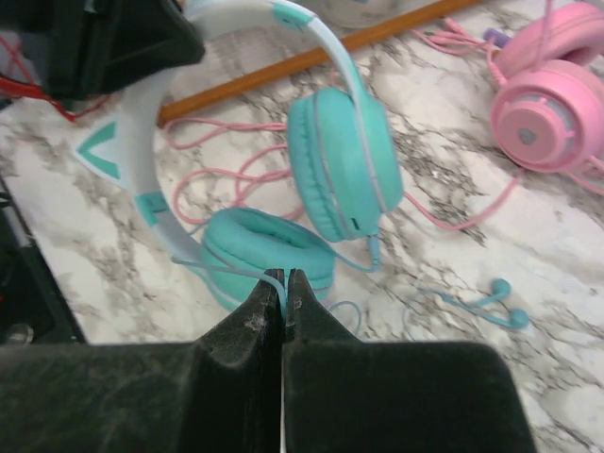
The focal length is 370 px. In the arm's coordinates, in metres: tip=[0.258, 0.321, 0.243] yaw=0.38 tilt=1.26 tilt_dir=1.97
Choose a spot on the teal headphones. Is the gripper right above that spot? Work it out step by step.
Teal headphones: pixel (343, 156)
Going straight down, the gripper lands at: (321, 338)
Offset right in the image ≈ 0.025 m
Offset up in the image ≈ 0.071 m
Image right, in the arm's axes = (cos(yaw), sin(yaw)) = (cos(0.38), sin(0.38)) = (0.929, 0.371)
Image up, in the arm's axes = (-sin(yaw), cos(yaw)) = (-0.371, 0.929)
Move = offset right · image right + offset up · image up = 0.025 · (0.929, 0.371) + 0.071 · (-0.371, 0.929) = (-0.003, 0.075) m
Goal = tip + move = (0.258, 0.321) + (-0.003, 0.075) = (0.255, 0.396) m
Distance to move = √((-0.003)² + 0.075²) = 0.075 m
Lined up (within 0.02 m)? 0.075 ≥ 0.02, so no
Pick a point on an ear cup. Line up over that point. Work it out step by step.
Ear cup: pixel (250, 240)
Going straight down, the gripper lands at: (321, 338)
Offset right in the image ≈ -0.033 m
Offset up in the image ≈ 0.042 m
Image right, in the arm's axes = (cos(yaw), sin(yaw)) = (cos(0.38), sin(0.38)) = (0.929, 0.371)
Image up, in the arm's axes = (-sin(yaw), cos(yaw)) = (-0.371, 0.929)
Move = offset right · image right + offset up · image up = -0.033 · (0.929, 0.371) + 0.042 · (-0.371, 0.929) = (-0.046, 0.027) m
Goal = tip + move = (0.258, 0.321) + (-0.046, 0.027) = (0.212, 0.348) m
Distance to move = √((-0.046)² + 0.027²) = 0.053 m
Lined up to begin with (within 0.02 m)? 0.053 ≥ 0.02, so no
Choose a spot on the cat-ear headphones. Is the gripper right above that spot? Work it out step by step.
Cat-ear headphones: pixel (548, 108)
Going straight down, the gripper lands at: (321, 338)
Offset right in the image ≈ 0.209 m
Offset up in the image ≈ 0.177 m
Image right, in the arm's axes = (cos(yaw), sin(yaw)) = (cos(0.38), sin(0.38)) = (0.929, 0.371)
Image up, in the arm's axes = (-sin(yaw), cos(yaw)) = (-0.371, 0.929)
Move = offset right · image right + offset up · image up = 0.209 · (0.929, 0.371) + 0.177 · (-0.371, 0.929) = (0.128, 0.242) m
Goal = tip + move = (0.258, 0.321) + (0.128, 0.242) = (0.386, 0.563) m
Distance to move = √(0.128² + 0.242²) = 0.274 m
Lined up (within 0.02 m)? 0.274 ≥ 0.02, so no
